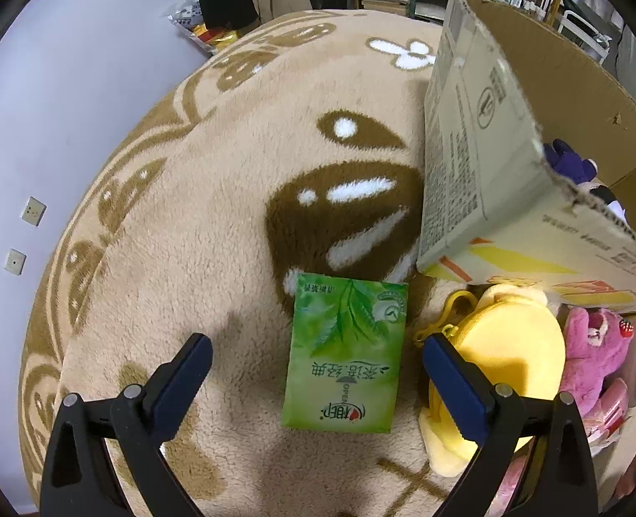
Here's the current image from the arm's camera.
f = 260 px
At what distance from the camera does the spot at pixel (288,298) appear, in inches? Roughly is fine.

6 in

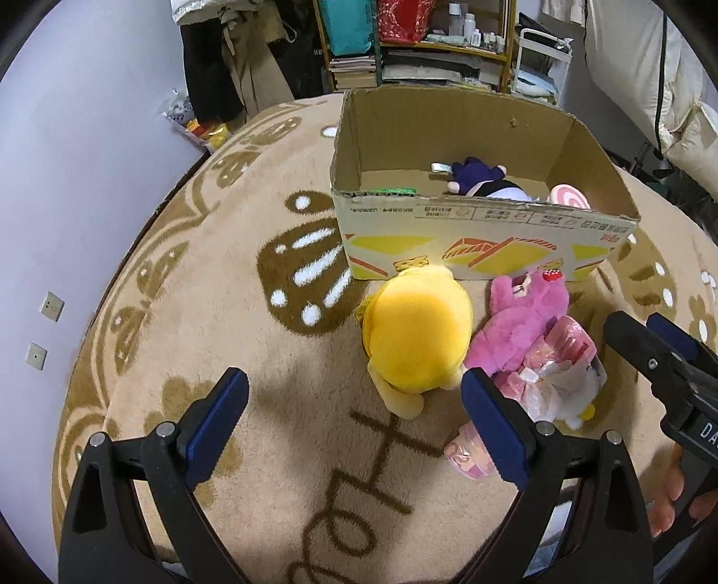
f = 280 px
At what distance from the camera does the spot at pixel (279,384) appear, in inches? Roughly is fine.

8 in

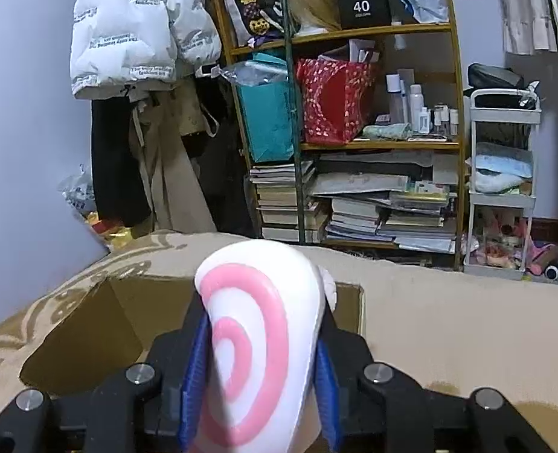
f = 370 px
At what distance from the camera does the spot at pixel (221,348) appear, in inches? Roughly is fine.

4 in

